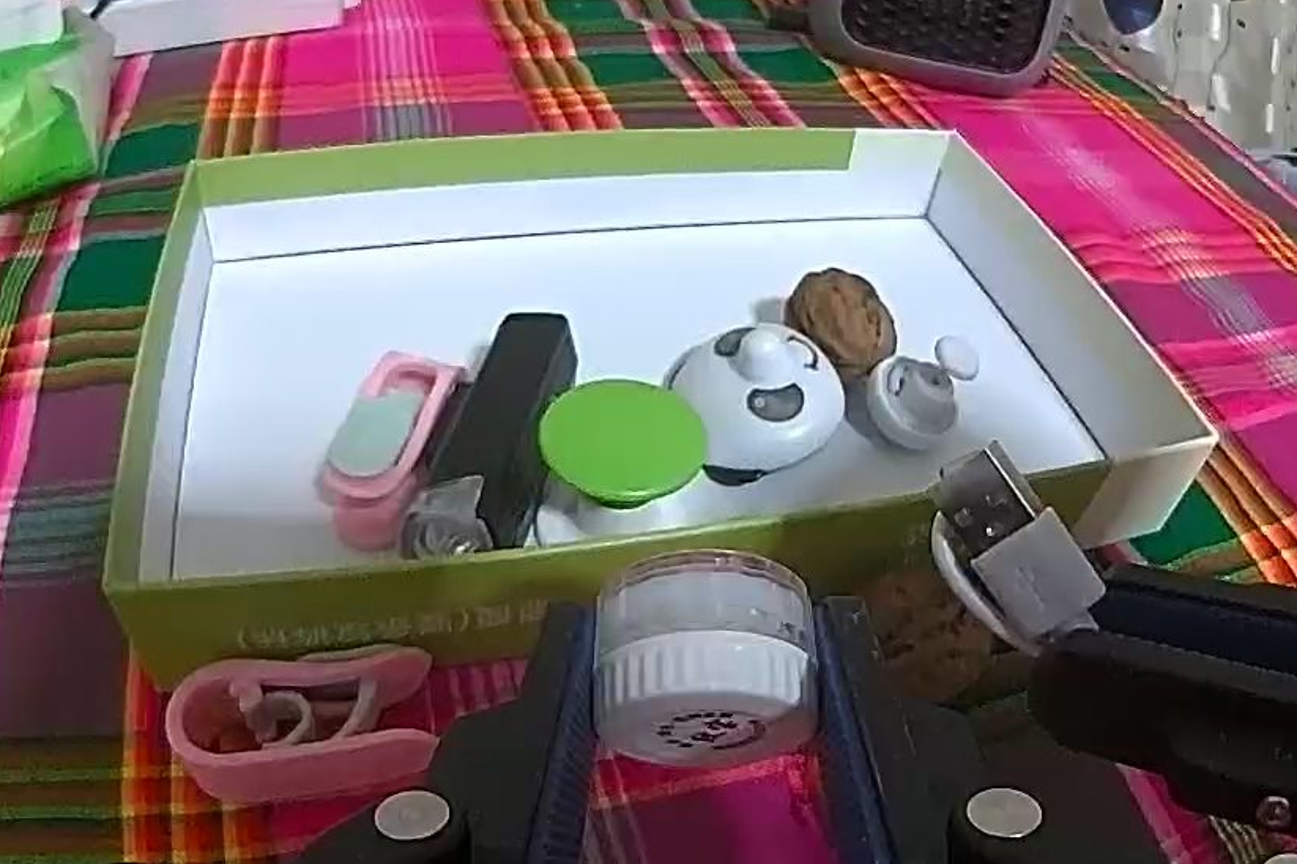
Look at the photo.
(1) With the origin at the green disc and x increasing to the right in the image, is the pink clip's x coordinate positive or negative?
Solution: negative
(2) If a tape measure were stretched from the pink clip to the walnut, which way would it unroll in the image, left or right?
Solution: right
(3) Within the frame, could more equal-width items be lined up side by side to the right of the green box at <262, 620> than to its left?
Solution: yes
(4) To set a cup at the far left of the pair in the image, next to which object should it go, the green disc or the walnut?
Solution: the green disc
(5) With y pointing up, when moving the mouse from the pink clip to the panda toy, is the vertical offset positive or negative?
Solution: positive
